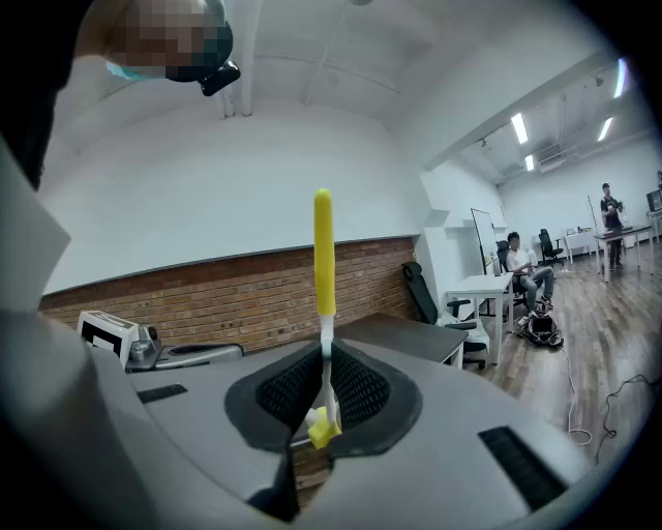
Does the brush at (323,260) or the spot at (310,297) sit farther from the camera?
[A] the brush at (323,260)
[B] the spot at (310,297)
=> B
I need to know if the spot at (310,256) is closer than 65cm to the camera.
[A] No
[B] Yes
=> A
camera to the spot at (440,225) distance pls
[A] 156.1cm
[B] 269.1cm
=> A
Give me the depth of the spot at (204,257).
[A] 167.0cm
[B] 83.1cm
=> B
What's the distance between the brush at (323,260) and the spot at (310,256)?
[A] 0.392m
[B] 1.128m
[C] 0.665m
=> B
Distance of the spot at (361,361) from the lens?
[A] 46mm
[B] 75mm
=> B
